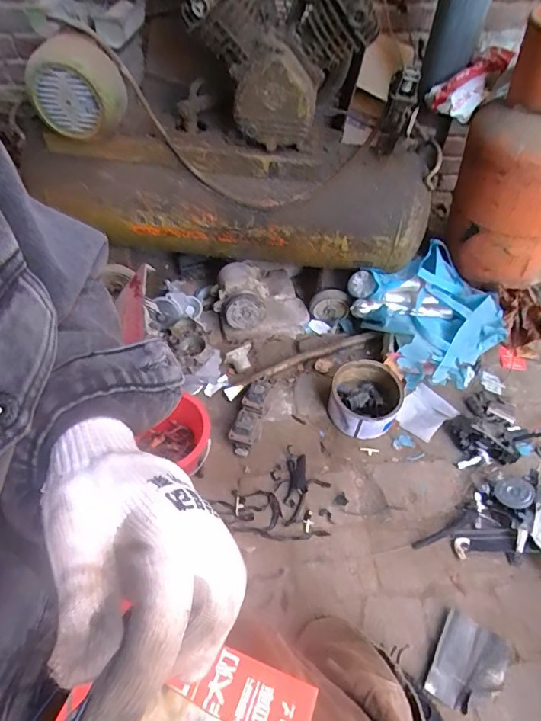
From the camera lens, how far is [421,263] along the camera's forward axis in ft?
3.952

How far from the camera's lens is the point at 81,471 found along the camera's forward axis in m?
0.229

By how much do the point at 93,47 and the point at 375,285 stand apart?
731 mm

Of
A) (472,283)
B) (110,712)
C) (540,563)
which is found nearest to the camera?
(110,712)

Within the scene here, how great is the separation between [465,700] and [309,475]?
435 millimetres

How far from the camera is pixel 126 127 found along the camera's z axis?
913 millimetres

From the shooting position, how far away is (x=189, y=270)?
126.8 cm

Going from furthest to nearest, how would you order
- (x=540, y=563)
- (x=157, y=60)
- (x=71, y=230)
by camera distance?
(x=157, y=60)
(x=540, y=563)
(x=71, y=230)

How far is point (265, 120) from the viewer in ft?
2.779

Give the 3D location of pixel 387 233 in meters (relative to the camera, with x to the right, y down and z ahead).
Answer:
(0.257, -0.279, 0.992)

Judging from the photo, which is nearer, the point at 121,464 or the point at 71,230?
the point at 121,464

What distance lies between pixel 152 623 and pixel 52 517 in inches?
2.79

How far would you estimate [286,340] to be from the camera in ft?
3.749

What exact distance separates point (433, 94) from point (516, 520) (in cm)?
88.5

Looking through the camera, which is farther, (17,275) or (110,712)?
(17,275)

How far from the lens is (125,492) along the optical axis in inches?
8.52

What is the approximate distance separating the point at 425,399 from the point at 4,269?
0.958 metres

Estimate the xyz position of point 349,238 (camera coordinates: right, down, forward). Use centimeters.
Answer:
(17.9, -27.5, 102.4)

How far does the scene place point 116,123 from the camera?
887 mm

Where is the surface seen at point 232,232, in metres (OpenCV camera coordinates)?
(-0.086, -0.285, 1.010)

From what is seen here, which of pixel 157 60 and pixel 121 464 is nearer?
pixel 121 464

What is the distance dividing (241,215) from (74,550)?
875 mm

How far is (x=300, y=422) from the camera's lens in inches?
40.00
